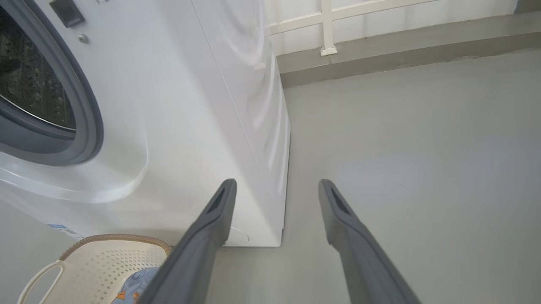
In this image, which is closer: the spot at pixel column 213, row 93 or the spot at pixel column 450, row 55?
the spot at pixel column 213, row 93
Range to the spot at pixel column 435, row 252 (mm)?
~356 mm
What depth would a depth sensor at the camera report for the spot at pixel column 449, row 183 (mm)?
~436 mm
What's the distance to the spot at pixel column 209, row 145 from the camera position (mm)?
~230 mm
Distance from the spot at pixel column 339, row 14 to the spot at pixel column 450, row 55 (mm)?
~450 mm
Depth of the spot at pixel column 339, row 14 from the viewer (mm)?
~814 mm
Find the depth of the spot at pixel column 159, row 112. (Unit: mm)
~204 mm
